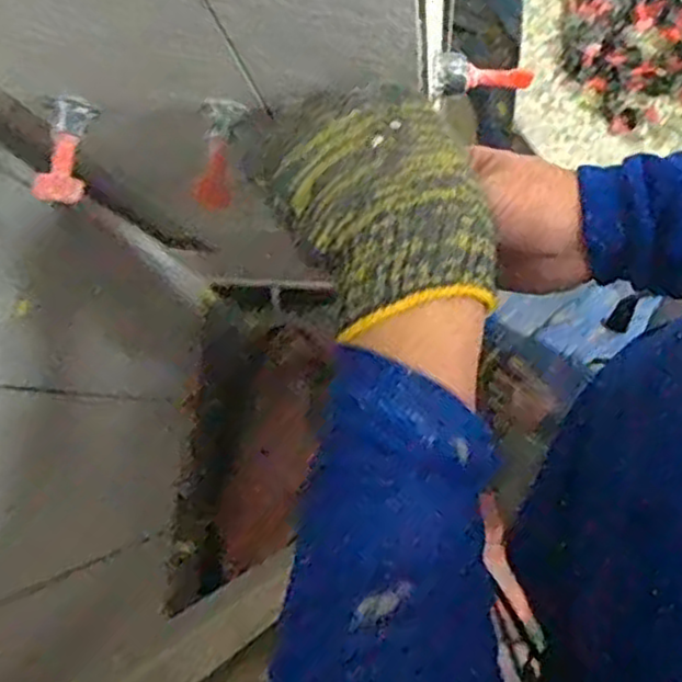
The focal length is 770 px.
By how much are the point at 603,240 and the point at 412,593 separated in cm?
19.9

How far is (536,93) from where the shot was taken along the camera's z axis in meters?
1.04

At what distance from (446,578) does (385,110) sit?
0.21 metres

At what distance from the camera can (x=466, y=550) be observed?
356mm

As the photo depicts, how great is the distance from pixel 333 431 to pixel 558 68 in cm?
85.4

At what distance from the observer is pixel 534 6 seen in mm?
1061

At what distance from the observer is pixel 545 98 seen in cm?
103.7

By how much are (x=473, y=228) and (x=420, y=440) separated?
0.338 feet

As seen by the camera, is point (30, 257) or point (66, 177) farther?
point (30, 257)

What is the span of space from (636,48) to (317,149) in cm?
89.1

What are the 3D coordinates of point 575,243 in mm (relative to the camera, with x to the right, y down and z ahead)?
(127, -53, 405)

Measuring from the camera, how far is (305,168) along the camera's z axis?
0.34 m

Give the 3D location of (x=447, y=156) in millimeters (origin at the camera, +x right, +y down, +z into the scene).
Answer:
(49, -84, 339)

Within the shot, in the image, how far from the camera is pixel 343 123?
340 millimetres

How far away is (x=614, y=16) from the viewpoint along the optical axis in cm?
100.9

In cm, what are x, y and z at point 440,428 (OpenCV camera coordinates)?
(4.8, 3.9, 37.6)

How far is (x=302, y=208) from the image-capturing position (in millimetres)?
339

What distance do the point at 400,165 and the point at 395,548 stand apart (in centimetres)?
16.6

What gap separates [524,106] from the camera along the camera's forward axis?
1.03 meters
